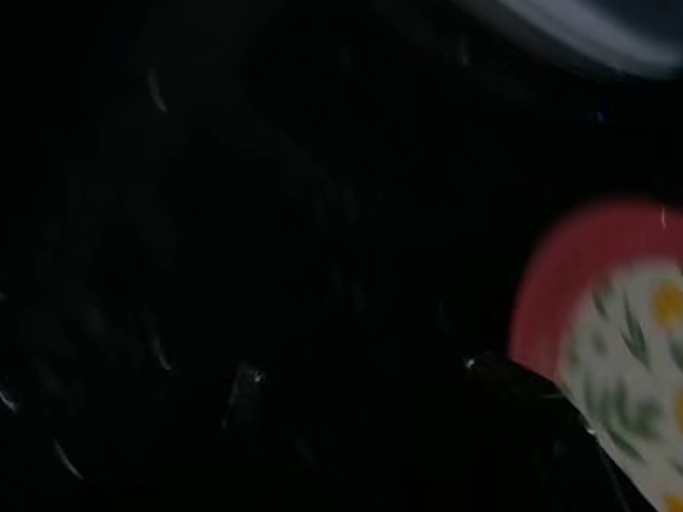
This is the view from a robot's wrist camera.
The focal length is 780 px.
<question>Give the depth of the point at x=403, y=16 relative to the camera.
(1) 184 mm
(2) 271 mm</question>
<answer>(2) 271 mm</answer>
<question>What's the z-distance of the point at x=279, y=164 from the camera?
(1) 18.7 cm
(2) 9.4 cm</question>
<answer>(1) 18.7 cm</answer>
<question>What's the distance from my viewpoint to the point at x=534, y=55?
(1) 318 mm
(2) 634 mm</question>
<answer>(1) 318 mm</answer>
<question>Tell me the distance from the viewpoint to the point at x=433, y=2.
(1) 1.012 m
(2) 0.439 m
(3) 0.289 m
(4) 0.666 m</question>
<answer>(3) 0.289 m</answer>
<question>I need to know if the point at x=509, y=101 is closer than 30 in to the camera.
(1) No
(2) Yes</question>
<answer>(2) Yes</answer>
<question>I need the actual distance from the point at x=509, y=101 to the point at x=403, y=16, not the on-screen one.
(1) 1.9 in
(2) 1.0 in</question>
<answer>(1) 1.9 in</answer>
